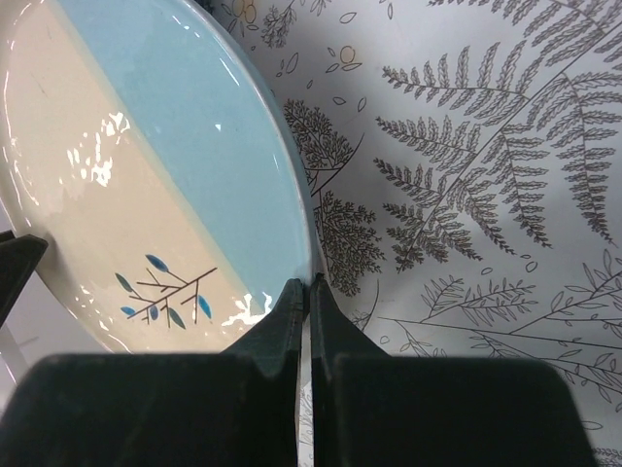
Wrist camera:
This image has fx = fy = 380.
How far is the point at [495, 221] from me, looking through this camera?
15 centimeters

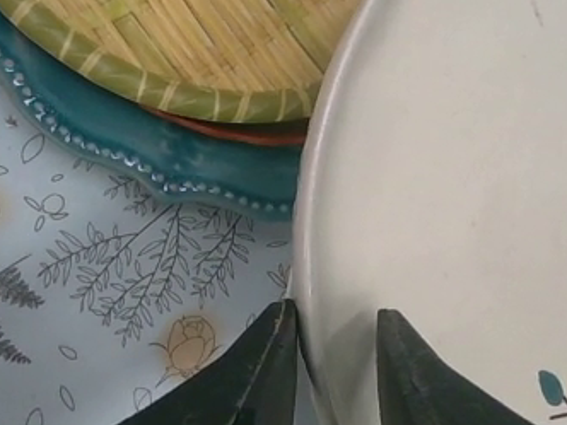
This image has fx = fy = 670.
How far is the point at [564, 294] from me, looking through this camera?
19 centimeters

